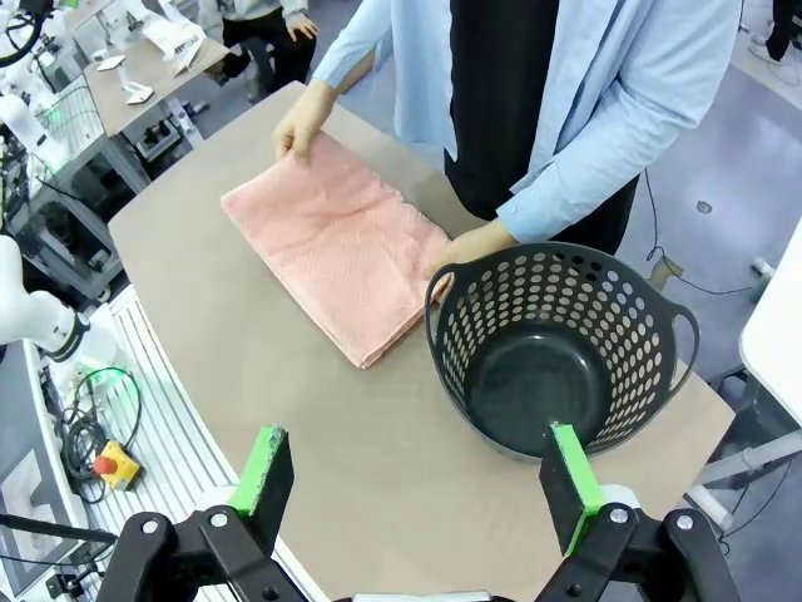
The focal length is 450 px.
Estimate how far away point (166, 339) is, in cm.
74.4
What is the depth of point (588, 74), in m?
0.43
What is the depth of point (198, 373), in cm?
70.2
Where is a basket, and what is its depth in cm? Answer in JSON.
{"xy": [564, 355], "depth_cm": 60.8}
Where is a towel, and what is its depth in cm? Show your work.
Location: (336, 240)
Opposite edges: (275, 164), (417, 319)
Apparent size = √((417 − 275)² + (319 − 164)²) = 210 px
Physical size ≈ 33.1 cm
Distance = focal length × physical size ÷ apparent size = 450 × 33.1 ÷ 210 = 70.9 cm
